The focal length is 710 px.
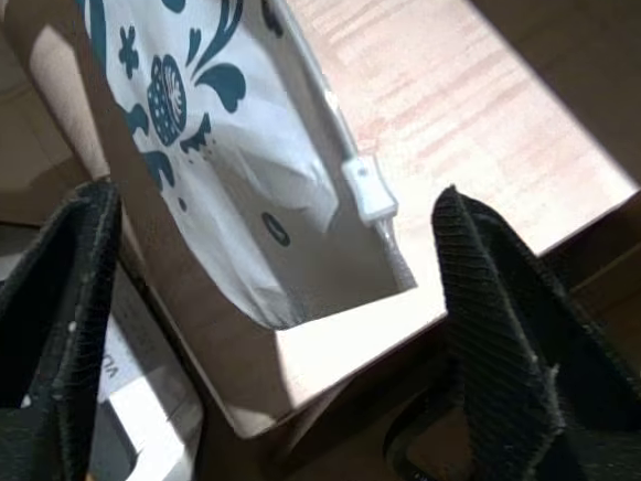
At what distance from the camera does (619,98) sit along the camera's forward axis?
0.366 m

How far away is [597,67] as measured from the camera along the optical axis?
14.64 inches

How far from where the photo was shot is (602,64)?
1.225ft

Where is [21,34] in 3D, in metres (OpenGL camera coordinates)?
(-0.161, 0.111, -0.364)

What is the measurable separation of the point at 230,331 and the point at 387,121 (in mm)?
127

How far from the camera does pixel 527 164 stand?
1.141ft

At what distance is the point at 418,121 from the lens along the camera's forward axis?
35.2 centimetres

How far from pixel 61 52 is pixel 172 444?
55.5 cm

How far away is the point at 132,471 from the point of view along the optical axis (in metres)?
0.781

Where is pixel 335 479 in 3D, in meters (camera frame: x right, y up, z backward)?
(0.018, -0.351, -1.074)

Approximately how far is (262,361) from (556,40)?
0.220 meters

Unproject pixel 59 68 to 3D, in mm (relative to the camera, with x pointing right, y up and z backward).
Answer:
(-135, 89, -353)

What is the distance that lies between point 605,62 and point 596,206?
0.081 m

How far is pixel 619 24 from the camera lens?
0.383 meters

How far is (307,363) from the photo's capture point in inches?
11.93

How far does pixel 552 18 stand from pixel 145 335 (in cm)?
61.1

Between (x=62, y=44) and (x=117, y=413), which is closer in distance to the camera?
(x=62, y=44)

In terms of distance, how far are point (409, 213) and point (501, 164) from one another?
51 mm

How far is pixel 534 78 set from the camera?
0.367 meters
